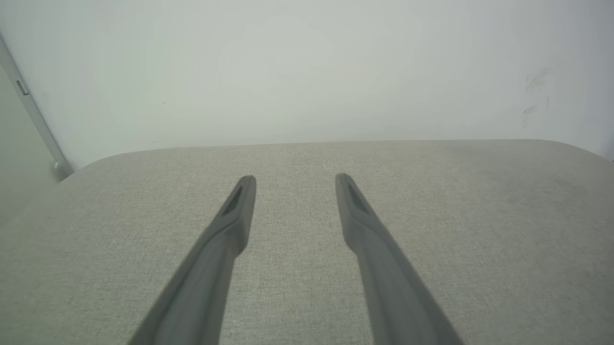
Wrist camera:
How much further from the lens than point (525, 257) is point (344, 71)? A rough figure will do. Spell it out.
Thirty-seven centimetres.
How much further from the lens than point (426, 267) is point (250, 28)? A rough figure will do. Spell it out.
Thirty-one centimetres.
How much further from the lens than point (88, 207) is point (68, 151)? A rough figure will do. Spell it out.
Thirty-six centimetres.
i need the depth for point (509, 178)
A rough figure will do. Spell it out.
Thirty-six centimetres.
Using depth, how far is point (344, 71) from point (88, 207)? A rough figure will do. Spell it out.
Fifty-seven centimetres.
Using depth, how far is point (68, 151) from point (525, 257)? A rough figure will do. Spell it out.
One hundred four centimetres.
